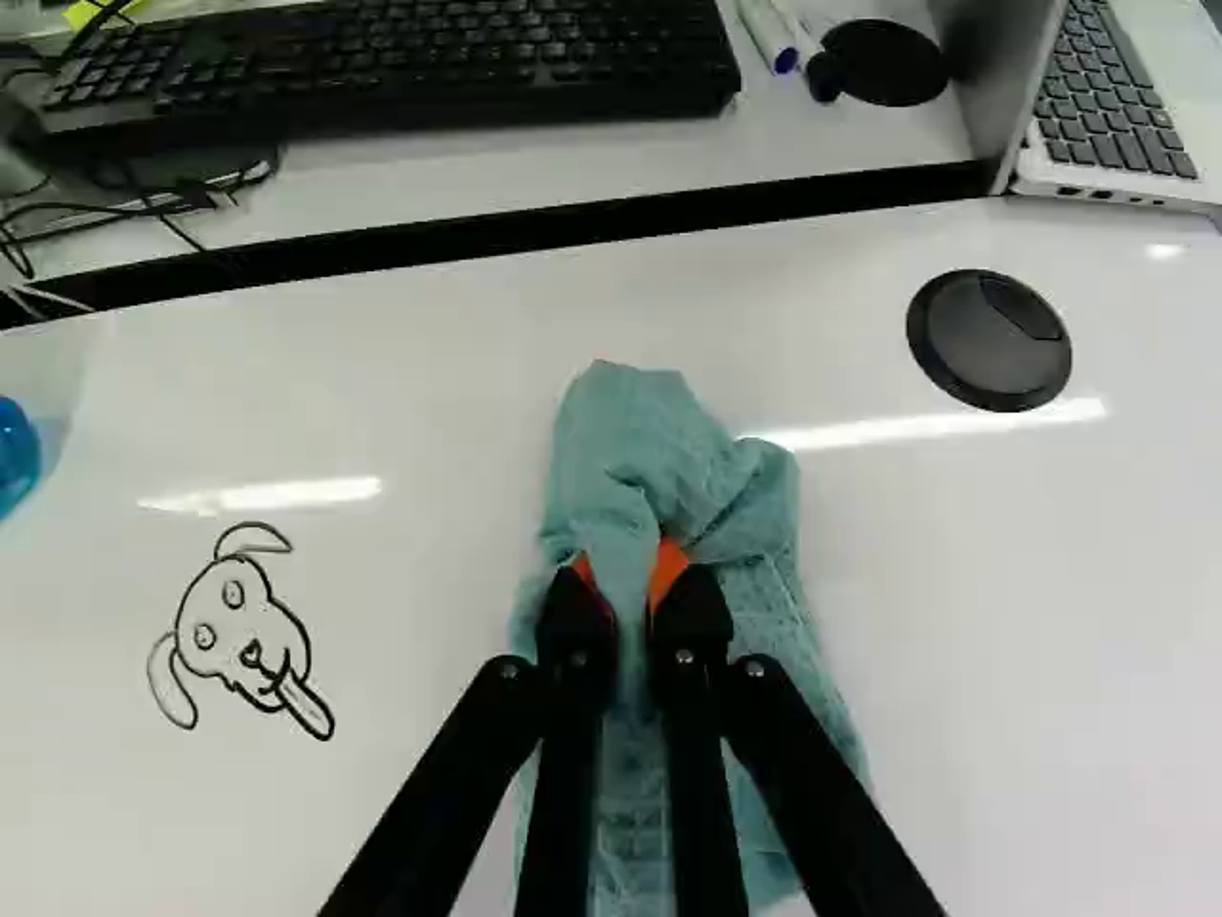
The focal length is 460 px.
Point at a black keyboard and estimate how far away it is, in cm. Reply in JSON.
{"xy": [401, 60], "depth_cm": 26.7}
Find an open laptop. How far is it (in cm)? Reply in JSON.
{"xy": [1121, 96], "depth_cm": 28.1}
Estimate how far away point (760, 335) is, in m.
0.252
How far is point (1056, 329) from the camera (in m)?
0.251
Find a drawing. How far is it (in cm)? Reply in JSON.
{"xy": [245, 639], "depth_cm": 20.7}
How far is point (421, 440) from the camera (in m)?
0.233
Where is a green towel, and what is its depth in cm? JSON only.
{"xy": [642, 449], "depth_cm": 16.4}
